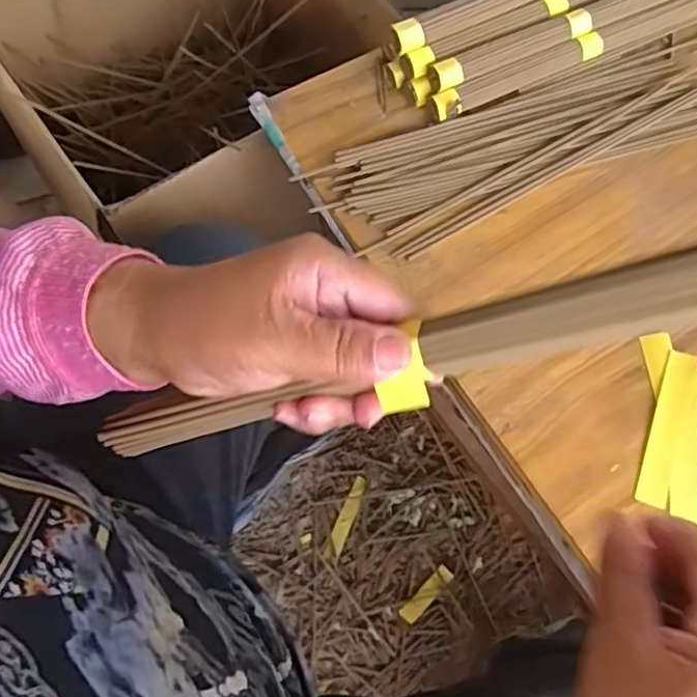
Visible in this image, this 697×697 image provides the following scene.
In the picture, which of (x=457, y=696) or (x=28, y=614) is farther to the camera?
(x=457, y=696)

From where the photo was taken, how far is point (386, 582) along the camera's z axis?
807mm

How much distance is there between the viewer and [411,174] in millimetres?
517

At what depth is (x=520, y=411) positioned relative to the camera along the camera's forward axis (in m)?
0.444

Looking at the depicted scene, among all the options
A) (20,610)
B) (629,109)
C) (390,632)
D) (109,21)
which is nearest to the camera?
(20,610)

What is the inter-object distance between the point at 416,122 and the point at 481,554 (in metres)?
0.533

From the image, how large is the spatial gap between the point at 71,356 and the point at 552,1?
48.9 centimetres

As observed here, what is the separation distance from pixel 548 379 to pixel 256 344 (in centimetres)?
27.9

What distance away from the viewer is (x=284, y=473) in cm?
86.8

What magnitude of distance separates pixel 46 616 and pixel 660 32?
0.631 metres

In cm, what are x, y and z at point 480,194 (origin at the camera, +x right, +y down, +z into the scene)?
(10.6, -12.3, 51.0)

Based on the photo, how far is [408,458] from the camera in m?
0.868

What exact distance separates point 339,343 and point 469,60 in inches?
15.21

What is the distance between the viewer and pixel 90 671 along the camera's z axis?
0.243m

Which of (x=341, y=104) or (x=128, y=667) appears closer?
(x=128, y=667)

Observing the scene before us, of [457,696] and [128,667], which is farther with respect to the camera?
[457,696]

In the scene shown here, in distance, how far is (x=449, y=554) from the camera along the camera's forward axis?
816mm

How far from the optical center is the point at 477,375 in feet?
1.495

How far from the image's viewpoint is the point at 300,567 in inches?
32.45

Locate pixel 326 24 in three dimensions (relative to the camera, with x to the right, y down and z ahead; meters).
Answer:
(-0.022, -0.356, 0.717)

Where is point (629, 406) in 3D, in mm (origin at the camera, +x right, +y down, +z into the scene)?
(196, 40, 438)

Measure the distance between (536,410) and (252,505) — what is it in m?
0.486

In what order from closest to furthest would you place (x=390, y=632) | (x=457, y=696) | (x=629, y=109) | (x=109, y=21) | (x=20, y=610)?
(x=20, y=610) < (x=457, y=696) < (x=629, y=109) < (x=390, y=632) < (x=109, y=21)
